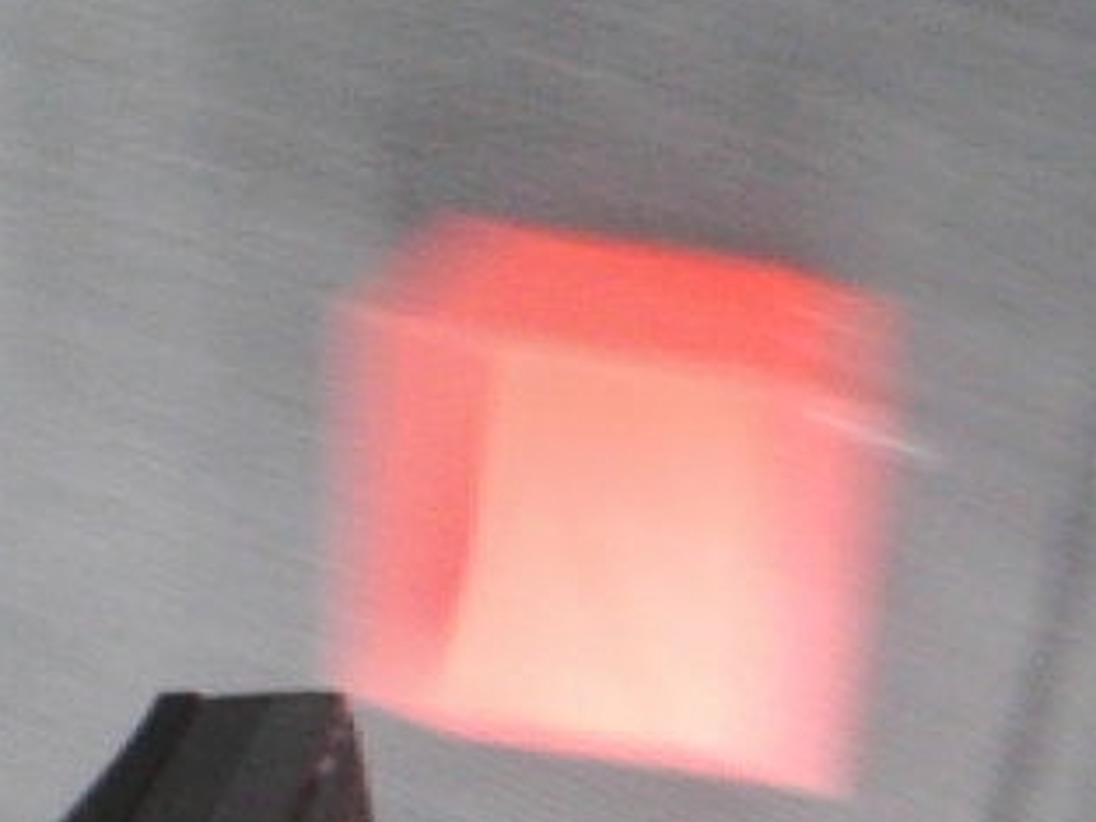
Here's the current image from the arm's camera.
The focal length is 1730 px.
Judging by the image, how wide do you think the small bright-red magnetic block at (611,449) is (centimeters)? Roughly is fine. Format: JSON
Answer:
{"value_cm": 5}
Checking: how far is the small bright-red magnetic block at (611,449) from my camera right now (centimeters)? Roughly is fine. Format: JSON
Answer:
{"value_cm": 15}
